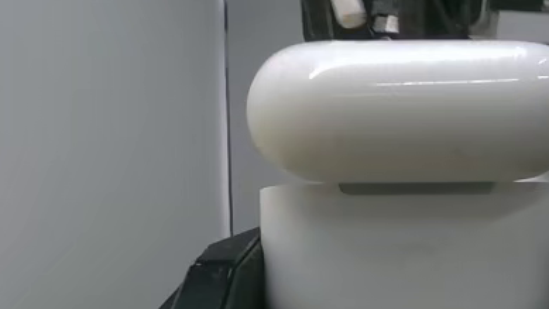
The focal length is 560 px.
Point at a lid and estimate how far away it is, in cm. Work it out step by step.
Position in the image: (419, 107)
Endpoints: (417, 40), (419, 182)
Apparent size = √((419 - 417)² + (182 - 40)²) = 142 px
Actual size ≈ 2.0 cm
Depth = focal length × actual size / apparent size = 560 × 2.0 / 142 = 7.9 cm
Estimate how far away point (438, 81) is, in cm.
7.5
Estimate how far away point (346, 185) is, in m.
0.086
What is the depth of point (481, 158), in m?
0.078
